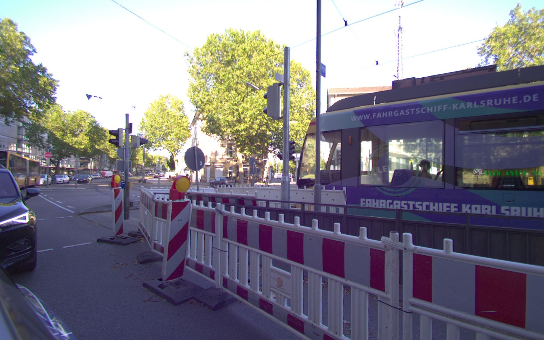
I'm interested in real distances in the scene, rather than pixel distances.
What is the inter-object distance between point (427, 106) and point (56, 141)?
7711cm

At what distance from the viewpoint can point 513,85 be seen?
467 cm

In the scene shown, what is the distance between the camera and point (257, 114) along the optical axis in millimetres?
33504

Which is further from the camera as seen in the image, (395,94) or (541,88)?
(395,94)

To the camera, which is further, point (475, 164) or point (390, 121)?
point (390, 121)

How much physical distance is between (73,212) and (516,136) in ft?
45.1

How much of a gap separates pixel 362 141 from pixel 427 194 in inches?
134

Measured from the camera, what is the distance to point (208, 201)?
5.69 metres

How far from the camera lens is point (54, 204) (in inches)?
543

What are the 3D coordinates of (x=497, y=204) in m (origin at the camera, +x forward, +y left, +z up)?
(4.71, -3.83, -0.58)

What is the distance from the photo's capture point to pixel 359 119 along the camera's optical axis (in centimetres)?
615

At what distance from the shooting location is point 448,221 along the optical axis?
5.12 metres

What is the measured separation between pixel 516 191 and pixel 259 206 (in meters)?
4.19

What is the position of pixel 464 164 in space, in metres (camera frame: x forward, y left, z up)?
(5.03, -3.49, 0.07)

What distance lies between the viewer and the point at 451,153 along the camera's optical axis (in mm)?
5147

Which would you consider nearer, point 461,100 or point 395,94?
point 461,100

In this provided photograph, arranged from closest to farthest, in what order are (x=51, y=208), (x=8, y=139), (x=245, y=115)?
1. (x=51, y=208)
2. (x=245, y=115)
3. (x=8, y=139)

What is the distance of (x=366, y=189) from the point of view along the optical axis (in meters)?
5.99

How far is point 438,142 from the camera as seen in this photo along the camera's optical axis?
5258mm

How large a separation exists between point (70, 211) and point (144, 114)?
55.2m

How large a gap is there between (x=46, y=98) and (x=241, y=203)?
40.9 metres

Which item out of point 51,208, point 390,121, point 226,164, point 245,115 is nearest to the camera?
point 390,121

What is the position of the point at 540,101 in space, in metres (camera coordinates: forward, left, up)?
(4.46, -4.30, 1.03)
